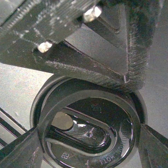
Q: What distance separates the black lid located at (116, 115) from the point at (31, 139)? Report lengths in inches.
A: About 2 inches, straight-line.
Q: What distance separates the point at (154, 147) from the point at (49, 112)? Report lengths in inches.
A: About 2 inches, straight-line.
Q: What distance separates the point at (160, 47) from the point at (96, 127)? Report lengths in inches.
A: About 6 inches, straight-line.
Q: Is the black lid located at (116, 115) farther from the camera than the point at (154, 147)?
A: yes
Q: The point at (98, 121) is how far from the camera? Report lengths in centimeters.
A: 9 centimeters.
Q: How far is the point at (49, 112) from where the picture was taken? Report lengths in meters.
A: Roughly 0.08 meters from the viewpoint.
